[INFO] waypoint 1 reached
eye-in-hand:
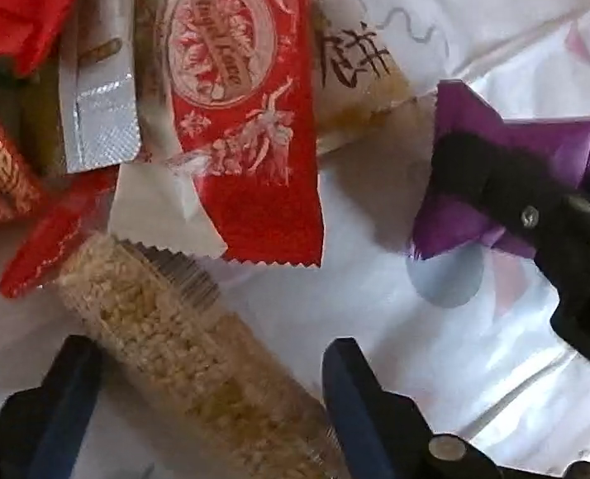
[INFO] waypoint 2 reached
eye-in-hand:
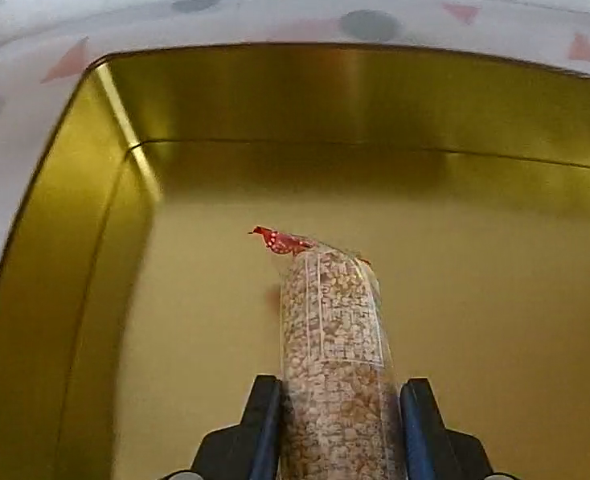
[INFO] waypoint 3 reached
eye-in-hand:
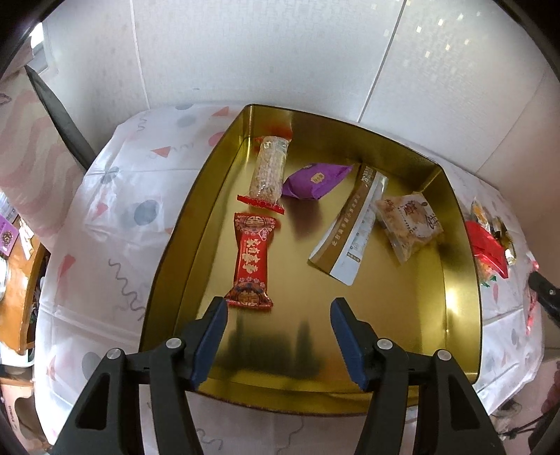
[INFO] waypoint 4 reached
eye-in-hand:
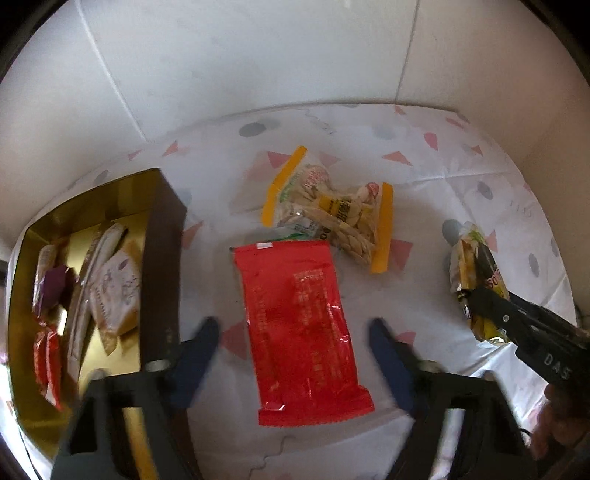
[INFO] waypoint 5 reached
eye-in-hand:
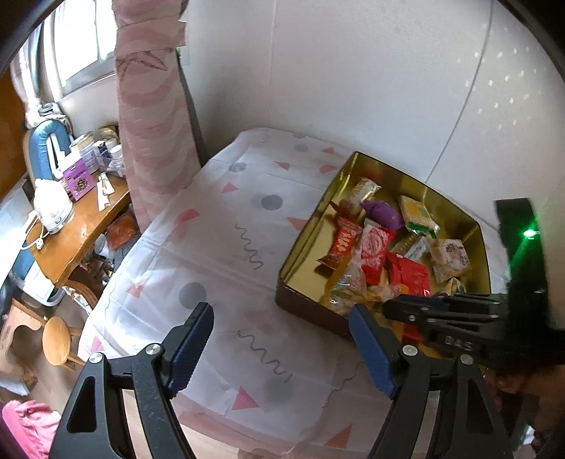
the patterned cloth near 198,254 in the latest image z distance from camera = 251 millimeters
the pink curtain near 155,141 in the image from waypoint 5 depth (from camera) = 297 millimeters
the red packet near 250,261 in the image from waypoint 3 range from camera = 163 millimeters
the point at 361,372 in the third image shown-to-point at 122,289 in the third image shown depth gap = 91 millimeters
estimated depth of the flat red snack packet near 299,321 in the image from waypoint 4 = 121 millimeters
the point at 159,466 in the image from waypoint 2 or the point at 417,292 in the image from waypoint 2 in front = the point at 159,466 in the image from waypoint 2
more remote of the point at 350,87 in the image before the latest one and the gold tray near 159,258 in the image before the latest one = the point at 350,87 in the image before the latest one
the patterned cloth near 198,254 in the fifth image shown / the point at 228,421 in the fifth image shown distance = 193 millimeters
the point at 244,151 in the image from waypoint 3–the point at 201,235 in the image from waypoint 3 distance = 126 millimeters
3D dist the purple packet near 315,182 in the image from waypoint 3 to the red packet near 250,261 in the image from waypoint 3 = 90 millimeters
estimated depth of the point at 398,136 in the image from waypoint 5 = 369 millimeters
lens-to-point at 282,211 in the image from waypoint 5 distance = 304 millimeters
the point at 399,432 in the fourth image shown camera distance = 117 millimeters
